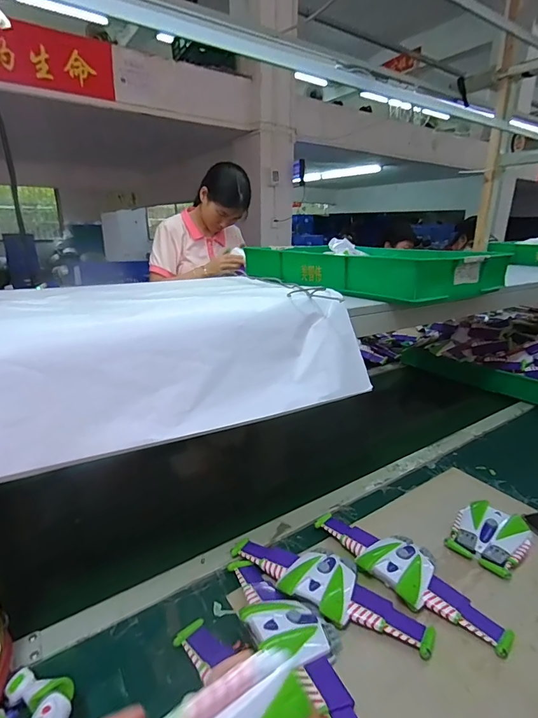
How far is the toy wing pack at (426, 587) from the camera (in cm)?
56.9
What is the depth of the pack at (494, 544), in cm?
63.2
